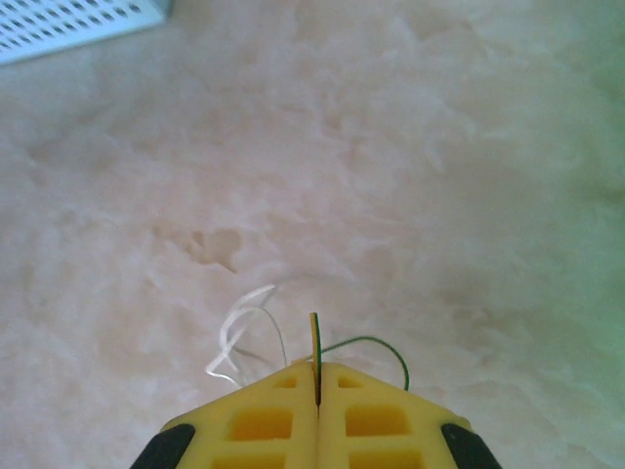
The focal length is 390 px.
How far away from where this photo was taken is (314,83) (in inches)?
10.12

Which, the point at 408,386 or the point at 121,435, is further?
the point at 121,435

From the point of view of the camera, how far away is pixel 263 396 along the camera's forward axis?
0.07m

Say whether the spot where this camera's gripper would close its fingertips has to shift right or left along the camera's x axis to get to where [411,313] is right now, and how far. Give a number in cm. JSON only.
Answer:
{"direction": "right", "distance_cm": 5.0}

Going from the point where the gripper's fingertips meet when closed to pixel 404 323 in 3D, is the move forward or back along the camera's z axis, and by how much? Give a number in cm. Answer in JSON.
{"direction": "forward", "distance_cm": 10.3}

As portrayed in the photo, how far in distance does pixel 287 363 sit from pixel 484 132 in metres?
0.17

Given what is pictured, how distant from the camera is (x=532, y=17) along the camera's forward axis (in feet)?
0.71

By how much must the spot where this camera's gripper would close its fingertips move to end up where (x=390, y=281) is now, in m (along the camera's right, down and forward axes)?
(0.041, -0.012, 0.111)

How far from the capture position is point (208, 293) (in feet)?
0.79

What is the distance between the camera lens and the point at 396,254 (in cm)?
20.7

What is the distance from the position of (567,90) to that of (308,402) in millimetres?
215

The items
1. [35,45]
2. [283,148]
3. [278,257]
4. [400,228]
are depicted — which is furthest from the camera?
[35,45]

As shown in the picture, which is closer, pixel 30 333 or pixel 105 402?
pixel 105 402

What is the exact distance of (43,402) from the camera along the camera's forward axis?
26.4cm

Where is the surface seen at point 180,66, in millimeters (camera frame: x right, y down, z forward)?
(-107, -139, 308)

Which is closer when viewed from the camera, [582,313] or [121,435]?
[582,313]

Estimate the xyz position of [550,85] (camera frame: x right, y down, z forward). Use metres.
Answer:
(0.127, -0.082, 0.203)

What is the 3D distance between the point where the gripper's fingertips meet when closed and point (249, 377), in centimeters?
13.6

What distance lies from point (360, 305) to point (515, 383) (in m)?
0.08

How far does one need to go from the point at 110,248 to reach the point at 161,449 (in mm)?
258

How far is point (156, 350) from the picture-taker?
0.24 m

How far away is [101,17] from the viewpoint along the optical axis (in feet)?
1.06

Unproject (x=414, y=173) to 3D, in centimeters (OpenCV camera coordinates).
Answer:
(5.7, -3.7, 21.6)

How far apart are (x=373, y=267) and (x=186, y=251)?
0.13 metres

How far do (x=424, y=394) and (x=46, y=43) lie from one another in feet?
1.44

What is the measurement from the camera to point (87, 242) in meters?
0.29

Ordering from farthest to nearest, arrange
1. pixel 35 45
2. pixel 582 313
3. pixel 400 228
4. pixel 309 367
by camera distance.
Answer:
1. pixel 35 45
2. pixel 400 228
3. pixel 582 313
4. pixel 309 367
